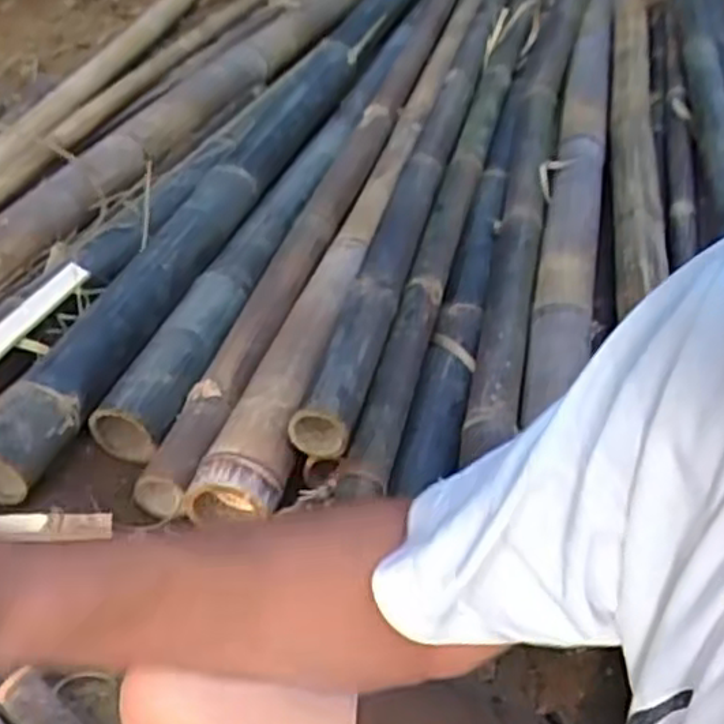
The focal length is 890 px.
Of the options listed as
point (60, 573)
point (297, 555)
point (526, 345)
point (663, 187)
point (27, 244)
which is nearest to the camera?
point (60, 573)

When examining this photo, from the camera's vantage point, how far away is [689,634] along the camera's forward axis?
0.312 meters

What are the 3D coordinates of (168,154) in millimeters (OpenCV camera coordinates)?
(-371, -398, 1685)

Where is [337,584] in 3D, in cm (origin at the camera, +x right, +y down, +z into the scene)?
(-1.1, 9.7, 38.9)

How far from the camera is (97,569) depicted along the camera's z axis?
0.995ft

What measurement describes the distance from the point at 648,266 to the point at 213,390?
724 mm

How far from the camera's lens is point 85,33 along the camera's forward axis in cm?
255.9

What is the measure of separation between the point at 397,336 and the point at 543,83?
950 mm

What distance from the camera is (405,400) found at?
1104 mm

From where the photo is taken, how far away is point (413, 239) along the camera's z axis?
1361 mm

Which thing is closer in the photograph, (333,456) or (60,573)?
(60,573)

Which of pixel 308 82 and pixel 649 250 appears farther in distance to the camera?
pixel 308 82

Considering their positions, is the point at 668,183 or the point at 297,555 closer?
the point at 297,555

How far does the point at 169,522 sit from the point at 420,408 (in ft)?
1.113

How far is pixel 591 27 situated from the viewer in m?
2.209

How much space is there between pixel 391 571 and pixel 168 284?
3.072 ft

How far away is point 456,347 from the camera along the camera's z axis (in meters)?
1.230

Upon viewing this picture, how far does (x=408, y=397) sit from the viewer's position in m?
1.107

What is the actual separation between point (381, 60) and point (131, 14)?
101.3 centimetres

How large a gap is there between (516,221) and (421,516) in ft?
3.513

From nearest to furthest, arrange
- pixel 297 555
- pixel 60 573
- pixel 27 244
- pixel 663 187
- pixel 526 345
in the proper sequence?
pixel 60 573 < pixel 297 555 < pixel 526 345 < pixel 27 244 < pixel 663 187

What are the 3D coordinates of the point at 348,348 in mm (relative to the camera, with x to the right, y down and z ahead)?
(-17, -17, 1123)

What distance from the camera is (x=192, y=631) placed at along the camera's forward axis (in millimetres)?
341
